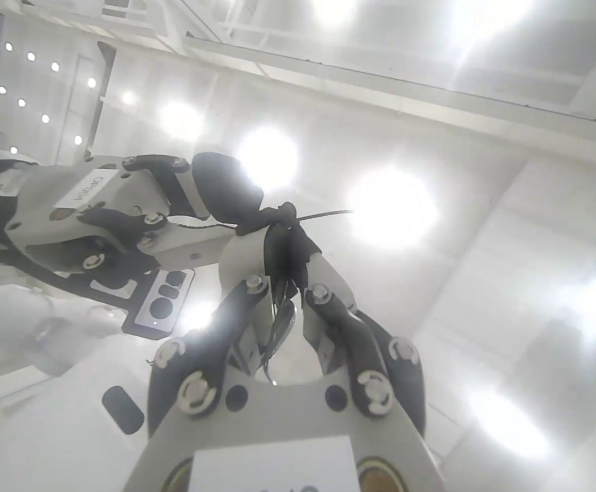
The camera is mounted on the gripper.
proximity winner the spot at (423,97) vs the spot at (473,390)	the spot at (423,97)
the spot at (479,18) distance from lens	2.7m
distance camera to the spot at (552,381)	3.4m
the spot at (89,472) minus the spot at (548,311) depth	-3.2m
